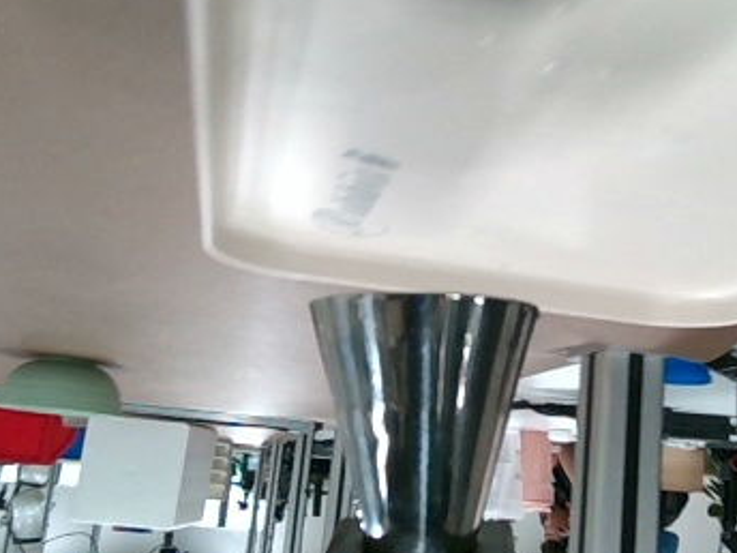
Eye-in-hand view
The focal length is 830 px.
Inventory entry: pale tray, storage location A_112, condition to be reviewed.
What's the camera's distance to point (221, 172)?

about 25.7 centimeters

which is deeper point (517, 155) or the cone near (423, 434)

point (517, 155)

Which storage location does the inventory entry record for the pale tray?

The recorded storage location is A_112.

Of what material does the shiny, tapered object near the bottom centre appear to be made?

It appears to be made of polished metal.

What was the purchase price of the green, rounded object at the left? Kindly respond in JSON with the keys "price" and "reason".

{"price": null, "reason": "The purchase price cannot be determined from the photograph."}

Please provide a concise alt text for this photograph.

An upside-down view of a cluttered room shows a pale tray, a shiny tapered object and a green bowl-like object.

